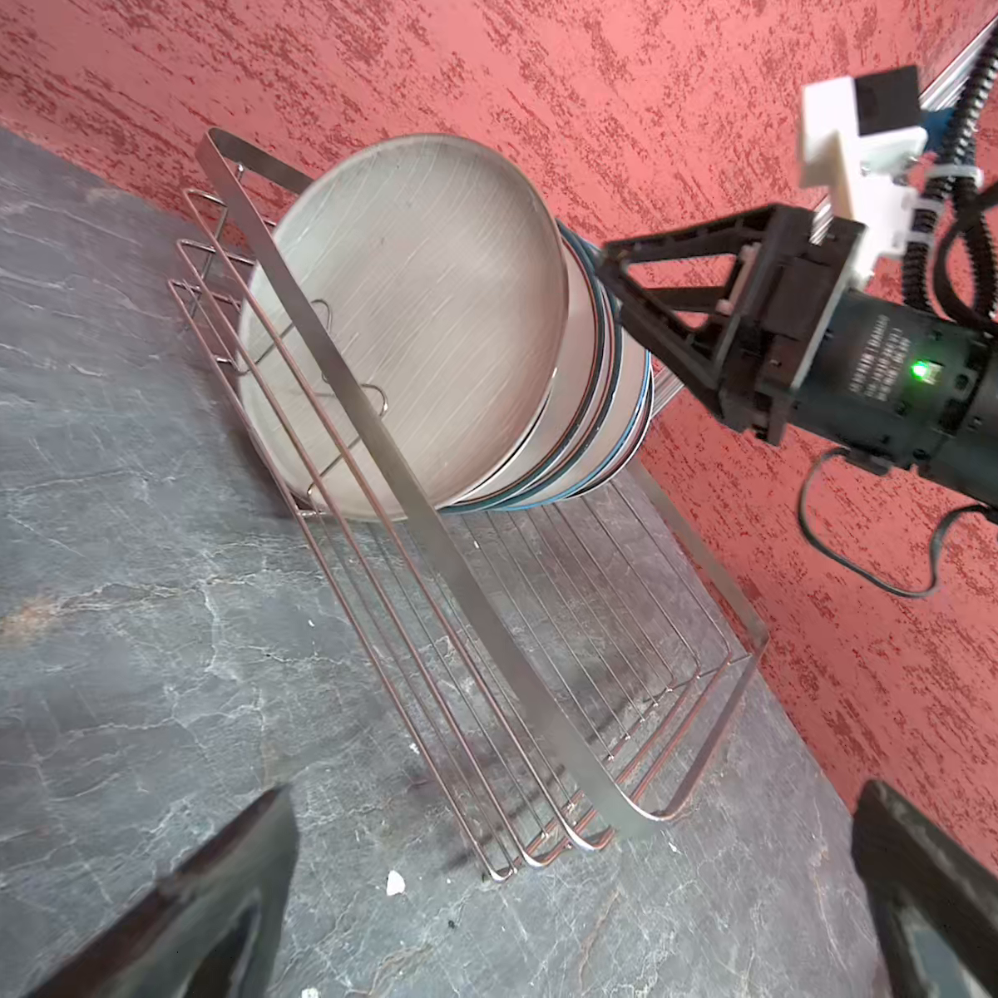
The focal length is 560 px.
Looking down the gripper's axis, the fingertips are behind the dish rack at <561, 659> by 27 cm.
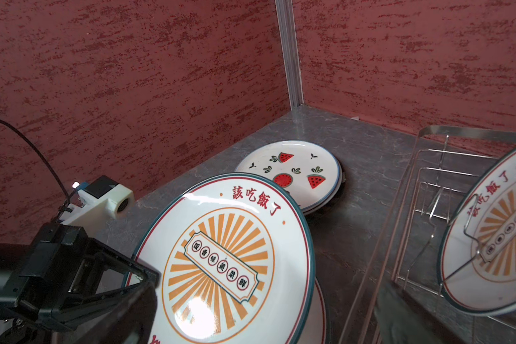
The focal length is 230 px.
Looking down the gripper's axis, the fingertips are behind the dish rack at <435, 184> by 24 cm.
